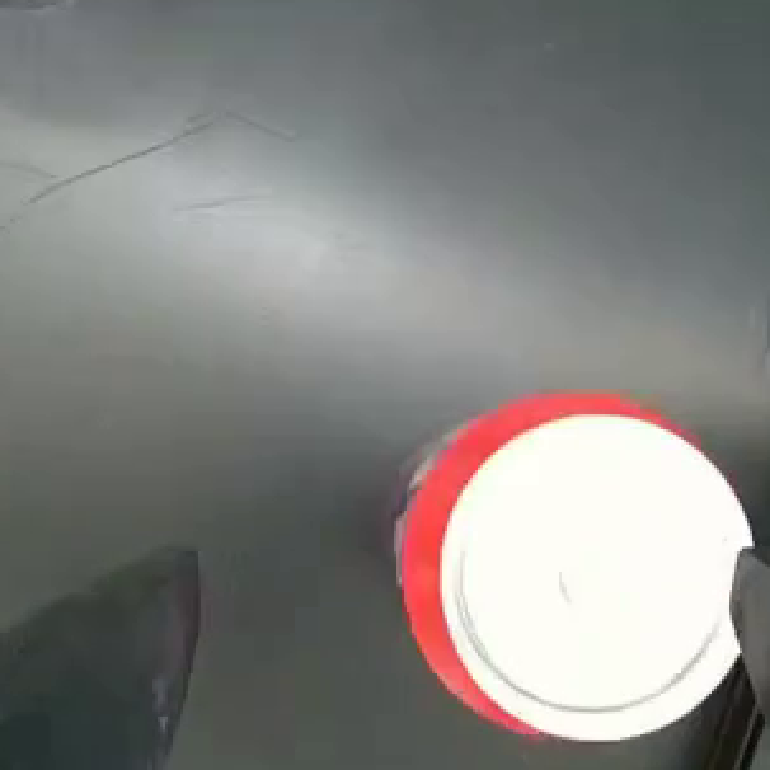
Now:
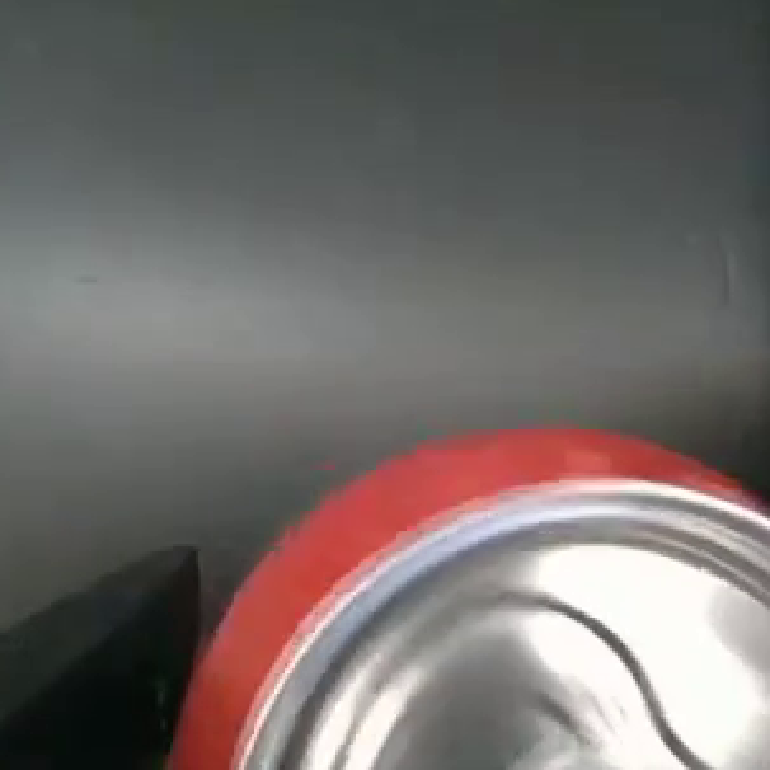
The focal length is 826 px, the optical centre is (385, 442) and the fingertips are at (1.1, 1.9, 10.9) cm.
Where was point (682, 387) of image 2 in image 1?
[720, 410]
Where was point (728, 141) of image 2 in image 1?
out of view
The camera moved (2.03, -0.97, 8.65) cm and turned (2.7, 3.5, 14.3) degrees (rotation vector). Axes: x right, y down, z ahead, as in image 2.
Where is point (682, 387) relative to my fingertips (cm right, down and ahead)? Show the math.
Match in image 1: (720, 410)
Lens distortion: small
With the camera's turn undone = (720, 410) rotated by (-2.7, -3.5, -14.3) degrees = (649, 375)
Shift in x = 649 - 682 = -33 px
Pixels from centre = 649 - 385 = 264 px
Depth = (focal length · move right - pixels from centre · move ahead) / shift = (826 · 2.03 - 264 · 8.65) / (-33) = (1676.78 - 2283.6) / (-33) = -606.82 / (-33) = 18.4 cm
Right of the camera = (x - centre x) · depth / focal length = (682 - 385) · 18.4 / 826 = 6.6 cm
Down from the camera = (y - centre y) · depth / focal length = (387 - 442) · 18.4 / 826 = -1.2 cm
Offset = (right, down, depth) - fingertips = (6.6, -1.2, 18.4) - (1.1, 1.9, 10.9) = (5.5, -3.1, 7.5) cm
If I closed now, would that point be between the fingertips? no
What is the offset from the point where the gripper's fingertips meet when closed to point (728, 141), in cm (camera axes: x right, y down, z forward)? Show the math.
Match in image 1: out of view, so can't triangulate
Depth by eye ≈ 18.6 cm
Right of the camera = (x - centre x) · depth / focal length = (728 - 385) · 18.6 / 826 = 7.7 cm
Down from the camera = (y - centre y) · depth / focal length = (141 - 442) · 18.6 / 826 = -6.8 cm
Offset = (right, down, depth) - fingertips = (7.7, -6.8, 18.6) - (1.1, 1.9, 10.9) = (6.6, -8.7, 7.7) cm
If I closed now, would that point be between the fingertips? no
